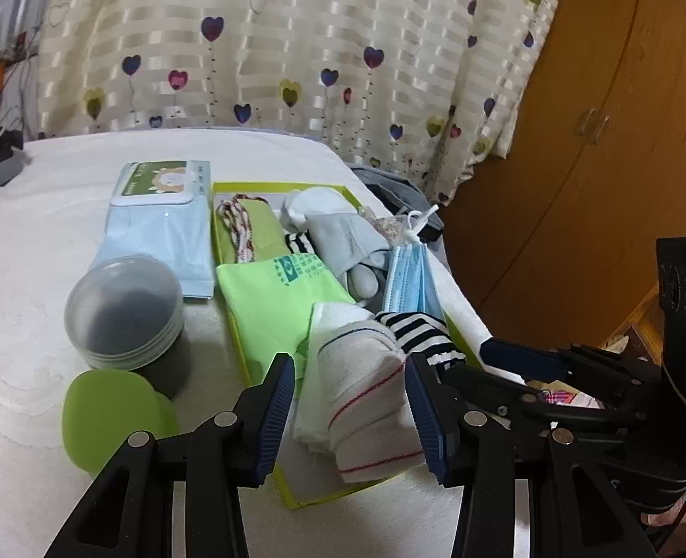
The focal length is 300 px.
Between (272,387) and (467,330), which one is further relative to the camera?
(467,330)

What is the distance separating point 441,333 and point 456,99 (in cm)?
91.3

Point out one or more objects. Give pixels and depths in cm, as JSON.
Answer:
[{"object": "green cloth", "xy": [270, 286], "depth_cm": 18.8}, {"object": "green-rimmed tray", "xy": [239, 335], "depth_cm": 16.4}, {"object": "rolled white sock", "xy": [363, 381], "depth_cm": 12.9}, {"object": "grey socks", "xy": [343, 241], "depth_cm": 21.9}, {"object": "hard lidded jar", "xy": [125, 311], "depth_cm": 12.2}, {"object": "tissue pack", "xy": [162, 222], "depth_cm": 17.1}]

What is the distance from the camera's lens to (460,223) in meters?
1.045

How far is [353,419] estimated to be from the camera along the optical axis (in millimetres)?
122

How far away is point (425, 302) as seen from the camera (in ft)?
0.649

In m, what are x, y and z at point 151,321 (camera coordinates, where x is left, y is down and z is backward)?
(0.092, 0.020, -0.124)

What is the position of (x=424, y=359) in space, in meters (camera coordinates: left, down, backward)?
(-0.031, 0.030, -0.109)

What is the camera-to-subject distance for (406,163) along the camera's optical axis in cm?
90.4

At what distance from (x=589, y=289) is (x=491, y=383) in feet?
2.674

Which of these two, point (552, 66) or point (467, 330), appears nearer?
point (467, 330)

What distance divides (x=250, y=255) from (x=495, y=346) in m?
0.174

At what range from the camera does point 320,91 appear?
2.102 feet

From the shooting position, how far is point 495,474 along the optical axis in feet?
0.176

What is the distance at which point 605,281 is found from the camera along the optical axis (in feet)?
1.980

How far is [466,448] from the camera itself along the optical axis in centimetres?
6.9

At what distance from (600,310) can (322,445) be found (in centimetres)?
87.6

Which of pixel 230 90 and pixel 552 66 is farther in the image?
pixel 552 66
